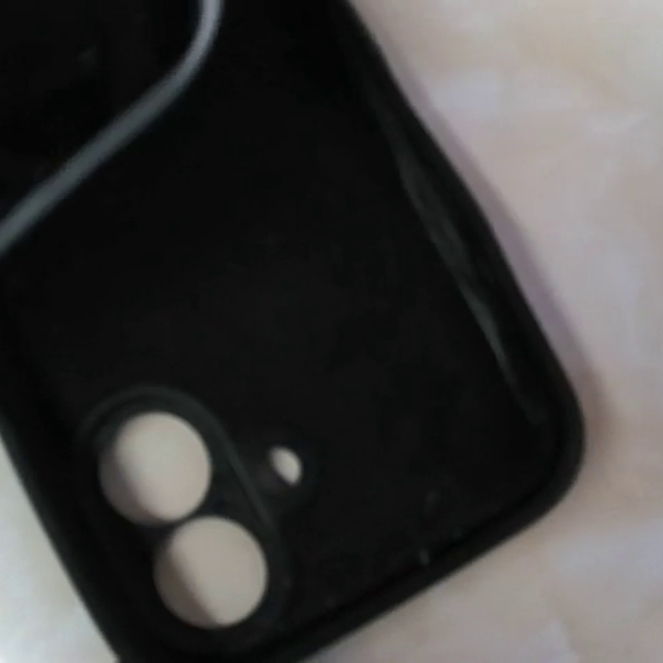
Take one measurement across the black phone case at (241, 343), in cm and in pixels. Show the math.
Real span ≈ 8.4 cm
Edge pixels: (18, 469), (478, 210)
Apparent span = √((478 - 18)² + (469 - 210)²) = 528 px
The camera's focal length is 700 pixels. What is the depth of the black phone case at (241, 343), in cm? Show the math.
Depth = focal length · real span / apparent span = 700 · 8.4 / 528 = 11.1 cm
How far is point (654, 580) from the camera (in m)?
0.11
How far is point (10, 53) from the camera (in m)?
0.11
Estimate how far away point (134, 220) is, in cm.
10.6
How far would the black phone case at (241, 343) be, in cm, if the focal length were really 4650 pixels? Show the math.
Depth = focal length · real span / apparent span = 4650 · 8.4 / 528 = 74.0 cm
